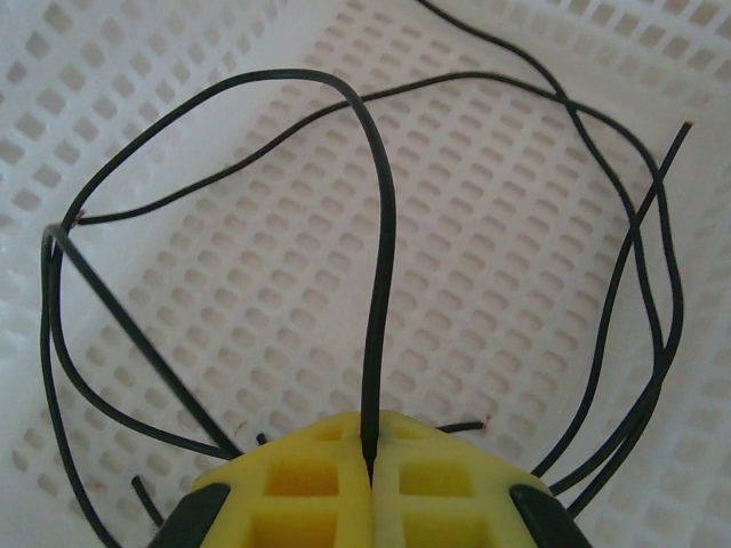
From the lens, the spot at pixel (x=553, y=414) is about 0.170m away.
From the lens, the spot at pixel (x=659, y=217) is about 0.184m away.
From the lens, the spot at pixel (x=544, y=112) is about 0.200m away.
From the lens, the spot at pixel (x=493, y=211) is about 0.190m away.
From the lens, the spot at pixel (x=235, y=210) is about 0.193m away.
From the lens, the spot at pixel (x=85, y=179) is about 0.168m away.
